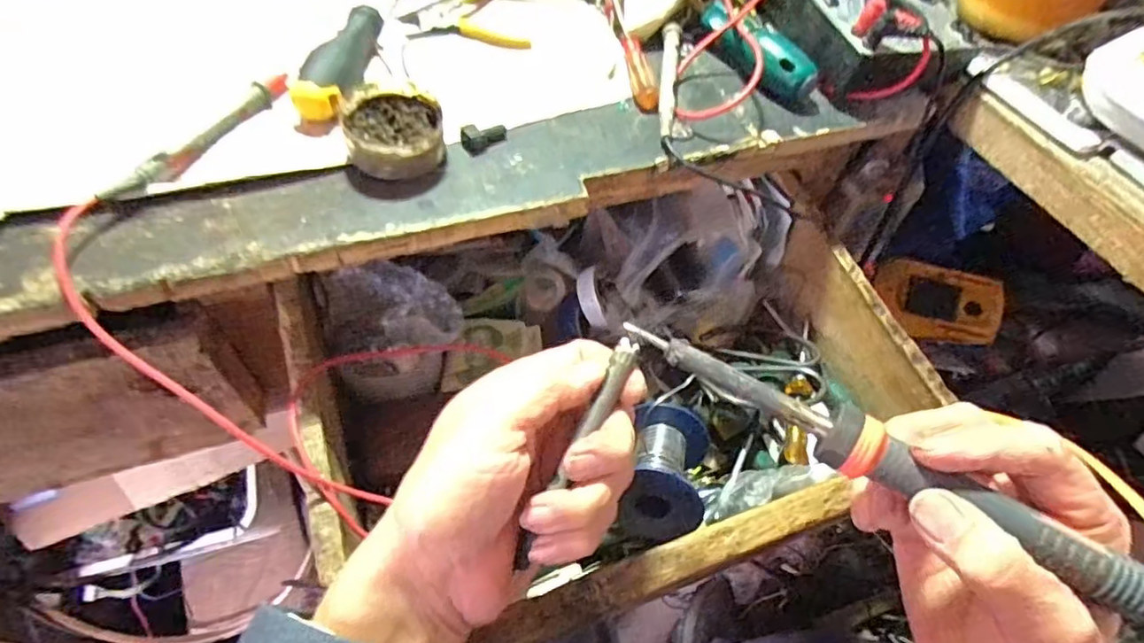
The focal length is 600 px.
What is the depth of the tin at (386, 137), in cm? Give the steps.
Opposite edges: (340, 126), (443, 127)
True size ~ 5.8 cm
Size in pixels = sqrt((443 - 340)**2 + (127 - 126)**2) = 103 px
Distance = focal length * true size / size in pixels = 600 * 5.8 / 103 = 33.8 cm
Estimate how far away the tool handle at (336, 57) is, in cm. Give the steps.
Opposite edges: (380, 13), (299, 116)
True size ~ 7.9 cm
Size in pixels = sqrt((380 - 299)**2 + (116 - 13)**2) = 131 px
Distance = focal length * true size / size in pixels = 600 * 7.9 / 131 = 36.2 cm
